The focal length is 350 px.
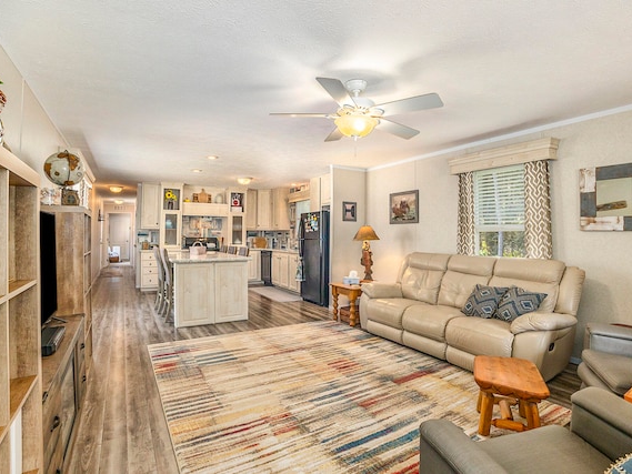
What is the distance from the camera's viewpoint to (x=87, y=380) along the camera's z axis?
3.03 meters

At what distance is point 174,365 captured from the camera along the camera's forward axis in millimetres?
3401

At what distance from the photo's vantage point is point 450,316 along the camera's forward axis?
3450 mm

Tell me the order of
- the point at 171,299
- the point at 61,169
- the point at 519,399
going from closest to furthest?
1. the point at 519,399
2. the point at 61,169
3. the point at 171,299

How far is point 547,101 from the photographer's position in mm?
3031

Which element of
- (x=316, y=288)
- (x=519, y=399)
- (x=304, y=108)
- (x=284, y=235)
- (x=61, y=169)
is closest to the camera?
(x=519, y=399)

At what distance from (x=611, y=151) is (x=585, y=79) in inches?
41.3

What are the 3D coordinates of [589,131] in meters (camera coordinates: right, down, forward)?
(2.71, -1.05, 3.37)

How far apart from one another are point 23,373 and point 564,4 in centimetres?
292

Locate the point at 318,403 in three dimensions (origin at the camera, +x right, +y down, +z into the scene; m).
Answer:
(0.02, 1.27, 2.64)

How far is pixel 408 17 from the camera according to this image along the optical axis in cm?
187

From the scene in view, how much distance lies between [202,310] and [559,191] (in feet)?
15.2

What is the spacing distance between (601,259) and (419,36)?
112 inches

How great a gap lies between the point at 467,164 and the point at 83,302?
434 centimetres

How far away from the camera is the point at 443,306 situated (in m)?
3.87

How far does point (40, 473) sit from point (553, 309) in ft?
12.2

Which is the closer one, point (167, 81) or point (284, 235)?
point (167, 81)

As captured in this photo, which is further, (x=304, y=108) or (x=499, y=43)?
(x=304, y=108)

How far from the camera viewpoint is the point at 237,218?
347 inches

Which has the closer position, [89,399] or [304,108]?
[89,399]

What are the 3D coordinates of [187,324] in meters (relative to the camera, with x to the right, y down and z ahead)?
(-1.77, 1.20, 4.79)

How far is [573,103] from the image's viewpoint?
3.07 meters

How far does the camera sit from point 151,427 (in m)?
2.35
